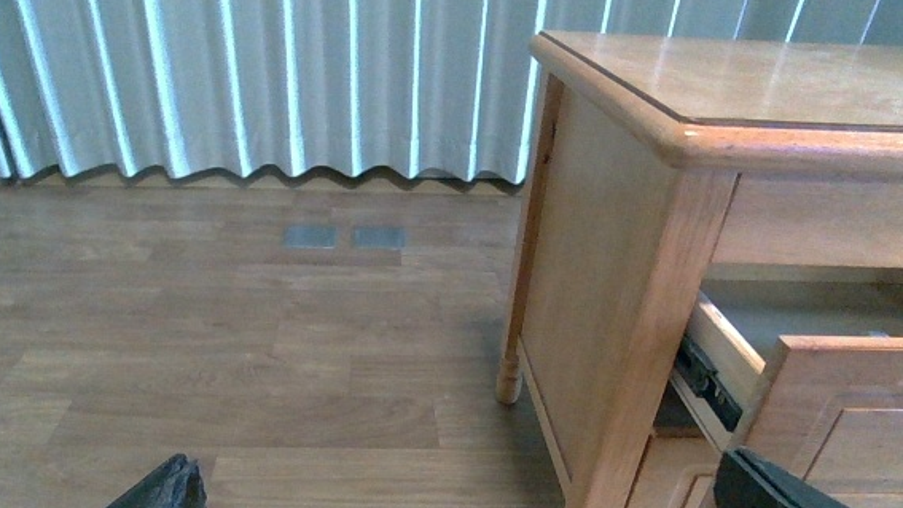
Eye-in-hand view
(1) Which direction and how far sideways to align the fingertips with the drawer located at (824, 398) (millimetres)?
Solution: 237 right
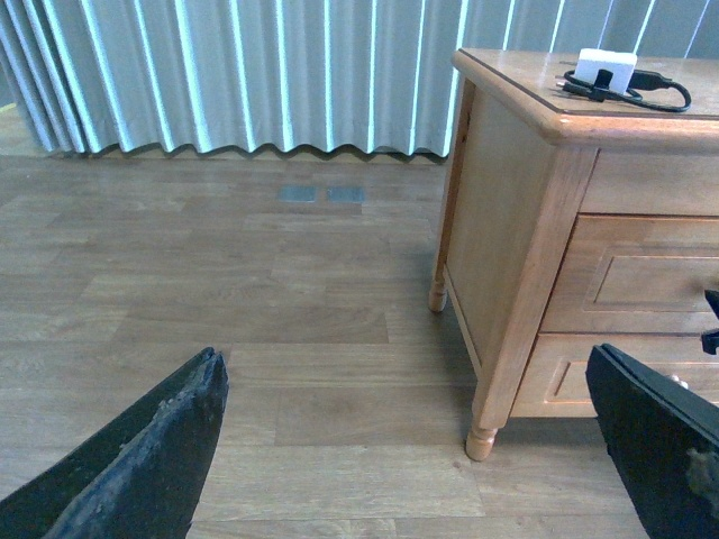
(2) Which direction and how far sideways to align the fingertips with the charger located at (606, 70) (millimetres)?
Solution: 209 right
